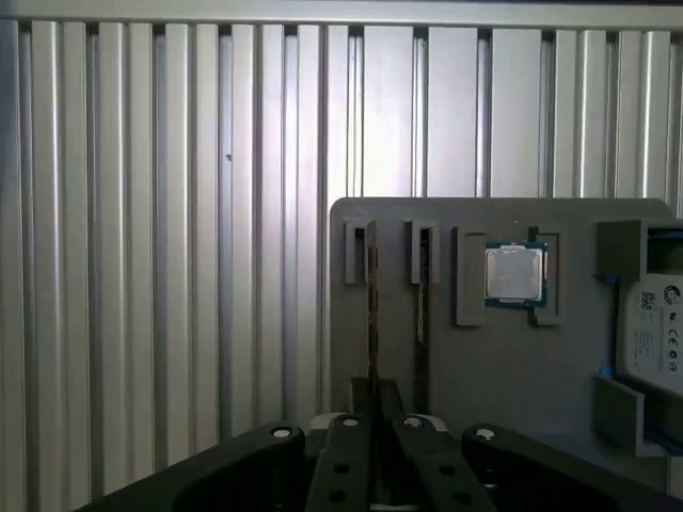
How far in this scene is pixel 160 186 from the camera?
0.837 feet

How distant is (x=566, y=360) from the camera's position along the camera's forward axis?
25.2 centimetres

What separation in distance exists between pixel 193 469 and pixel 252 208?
18.4 cm

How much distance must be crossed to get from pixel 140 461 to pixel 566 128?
1.092 feet

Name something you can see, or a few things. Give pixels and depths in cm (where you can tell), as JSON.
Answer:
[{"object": "ram", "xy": [372, 309]}, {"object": "processor chip", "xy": [514, 273], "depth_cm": 24.2}, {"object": "grey fixture", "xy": [502, 373], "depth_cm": 25.2}, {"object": "silver hard drive", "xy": [651, 341], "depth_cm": 22.0}]

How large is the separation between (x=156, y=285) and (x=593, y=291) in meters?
0.264

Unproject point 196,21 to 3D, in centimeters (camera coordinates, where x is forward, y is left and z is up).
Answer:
(25.1, 8.8, 14.4)

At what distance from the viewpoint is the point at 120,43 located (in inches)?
9.88

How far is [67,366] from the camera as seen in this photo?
0.256 metres

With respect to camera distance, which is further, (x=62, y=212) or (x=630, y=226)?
(x=62, y=212)

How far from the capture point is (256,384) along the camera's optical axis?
0.848 ft

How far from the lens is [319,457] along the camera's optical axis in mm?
99

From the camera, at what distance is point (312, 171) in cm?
25.5

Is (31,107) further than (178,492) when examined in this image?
Yes

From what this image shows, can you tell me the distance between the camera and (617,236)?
0.230 meters

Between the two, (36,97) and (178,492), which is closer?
(178,492)

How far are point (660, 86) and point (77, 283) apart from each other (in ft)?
1.235

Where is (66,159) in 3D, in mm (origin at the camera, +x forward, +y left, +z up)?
(253, 167, 62)
